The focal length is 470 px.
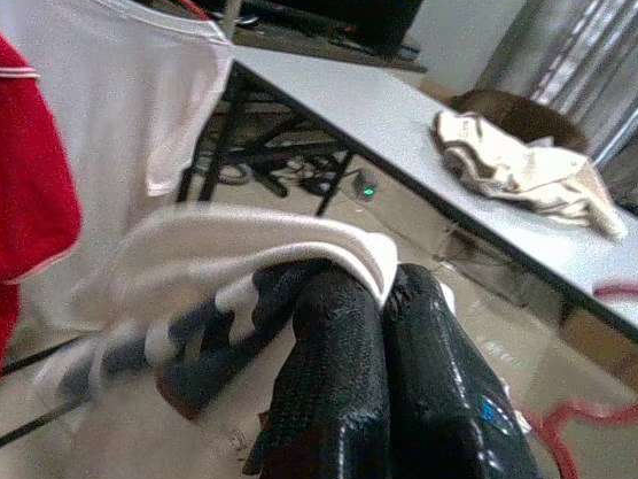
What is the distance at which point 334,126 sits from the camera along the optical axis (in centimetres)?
76.0

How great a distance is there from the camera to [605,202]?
829 mm

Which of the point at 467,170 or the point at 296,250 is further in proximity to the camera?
the point at 467,170

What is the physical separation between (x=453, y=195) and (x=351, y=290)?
678 mm

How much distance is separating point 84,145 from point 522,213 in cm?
69.5

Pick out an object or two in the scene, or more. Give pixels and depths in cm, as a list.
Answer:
- crumpled pale cloth (522, 167): 80.1 cm

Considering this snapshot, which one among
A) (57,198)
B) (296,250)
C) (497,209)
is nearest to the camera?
(296,250)

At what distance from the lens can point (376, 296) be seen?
79 mm

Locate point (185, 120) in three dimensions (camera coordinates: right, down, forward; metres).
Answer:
(-0.193, -0.172, 0.675)

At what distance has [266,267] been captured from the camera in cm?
10.0

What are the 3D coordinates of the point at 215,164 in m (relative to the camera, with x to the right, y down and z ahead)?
(-0.204, -0.145, 0.915)

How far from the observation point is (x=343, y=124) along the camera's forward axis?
0.78 m

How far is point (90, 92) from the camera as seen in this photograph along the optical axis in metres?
0.62

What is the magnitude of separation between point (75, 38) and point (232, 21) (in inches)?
9.12

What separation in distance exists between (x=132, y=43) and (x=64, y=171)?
0.669ft

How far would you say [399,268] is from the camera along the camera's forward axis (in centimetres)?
8.7

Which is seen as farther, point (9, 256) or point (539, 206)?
point (539, 206)

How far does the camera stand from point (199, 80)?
64.4cm
